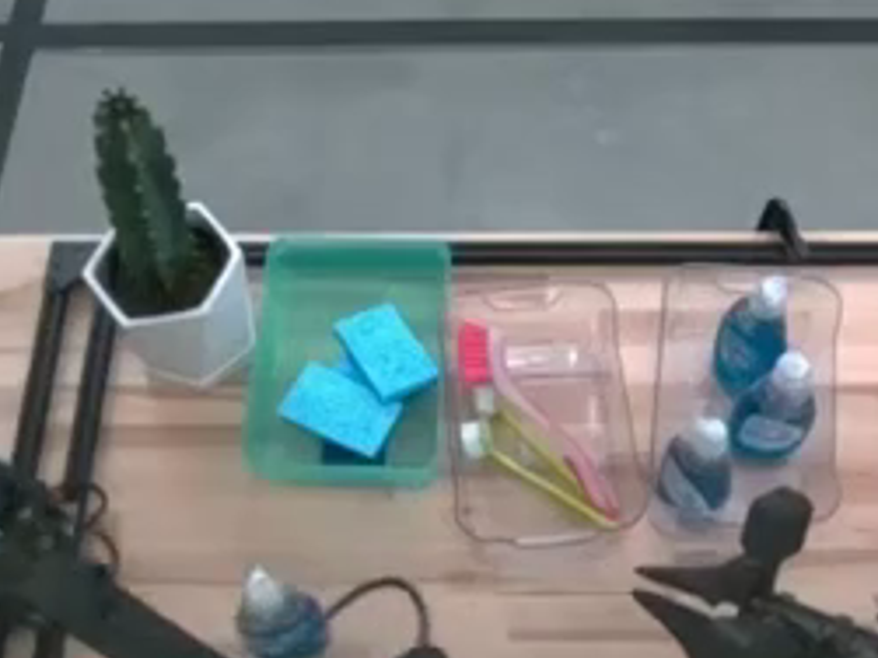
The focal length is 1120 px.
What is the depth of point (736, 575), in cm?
73.4
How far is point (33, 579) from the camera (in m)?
0.66
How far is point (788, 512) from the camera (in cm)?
71.3
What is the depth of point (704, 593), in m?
0.75
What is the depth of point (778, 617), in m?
0.71
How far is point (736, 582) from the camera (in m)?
0.73
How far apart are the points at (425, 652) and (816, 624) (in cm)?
31.7
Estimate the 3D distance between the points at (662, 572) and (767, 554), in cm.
8.7
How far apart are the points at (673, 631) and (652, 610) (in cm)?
2.1
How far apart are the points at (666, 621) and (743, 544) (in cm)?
9.2
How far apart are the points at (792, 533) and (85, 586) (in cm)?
44.3
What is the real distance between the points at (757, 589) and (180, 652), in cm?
37.7
